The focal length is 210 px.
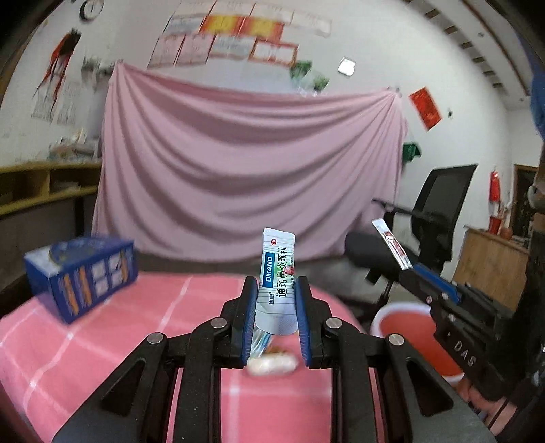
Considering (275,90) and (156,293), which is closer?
(156,293)

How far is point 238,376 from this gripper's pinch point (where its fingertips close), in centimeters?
13.6

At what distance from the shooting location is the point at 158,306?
0.273m

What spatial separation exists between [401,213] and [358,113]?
33.08 inches

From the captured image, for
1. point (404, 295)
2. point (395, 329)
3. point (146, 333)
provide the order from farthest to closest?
point (404, 295) > point (395, 329) > point (146, 333)

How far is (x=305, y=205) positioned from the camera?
114.6cm

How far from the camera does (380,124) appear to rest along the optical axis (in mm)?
1095

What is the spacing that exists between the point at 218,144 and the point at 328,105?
0.671 meters

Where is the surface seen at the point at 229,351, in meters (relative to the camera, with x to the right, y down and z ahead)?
(-0.016, 0.044, 0.066)

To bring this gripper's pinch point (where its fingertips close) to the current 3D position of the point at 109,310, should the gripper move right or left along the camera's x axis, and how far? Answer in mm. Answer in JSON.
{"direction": "left", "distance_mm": 236}

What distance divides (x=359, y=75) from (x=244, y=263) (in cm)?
144.2

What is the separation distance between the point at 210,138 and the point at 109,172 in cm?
59.8

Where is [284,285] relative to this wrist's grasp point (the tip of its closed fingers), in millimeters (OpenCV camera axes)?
(7, -2, -8)

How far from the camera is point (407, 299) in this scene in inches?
52.19

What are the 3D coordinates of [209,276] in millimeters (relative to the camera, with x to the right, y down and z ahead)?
(-134, 97, 416)

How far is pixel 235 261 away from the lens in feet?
3.724

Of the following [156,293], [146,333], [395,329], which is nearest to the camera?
[146,333]

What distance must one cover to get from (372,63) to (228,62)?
1.005 m

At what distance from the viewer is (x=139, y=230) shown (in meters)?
0.973

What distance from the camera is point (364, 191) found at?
1170 millimetres

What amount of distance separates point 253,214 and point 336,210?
1.566ft

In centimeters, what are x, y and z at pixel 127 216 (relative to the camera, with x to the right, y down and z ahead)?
(-79.5, -7.5, 93.7)

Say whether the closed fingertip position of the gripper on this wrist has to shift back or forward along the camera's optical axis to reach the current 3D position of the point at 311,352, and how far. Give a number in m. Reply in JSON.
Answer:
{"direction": "back", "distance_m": 0.065}

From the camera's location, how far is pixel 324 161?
1105mm

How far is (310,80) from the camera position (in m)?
1.015

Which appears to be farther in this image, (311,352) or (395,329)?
(395,329)

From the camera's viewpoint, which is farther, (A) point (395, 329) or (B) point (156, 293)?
(A) point (395, 329)
